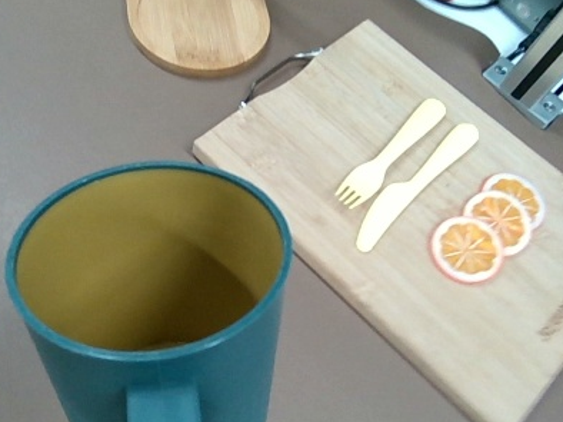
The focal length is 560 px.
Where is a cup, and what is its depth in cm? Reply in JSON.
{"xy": [147, 268], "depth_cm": 20.4}
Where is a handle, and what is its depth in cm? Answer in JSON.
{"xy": [427, 116], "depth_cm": 49.5}
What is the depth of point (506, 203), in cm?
46.4
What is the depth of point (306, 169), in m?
0.464
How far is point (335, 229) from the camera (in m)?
0.444
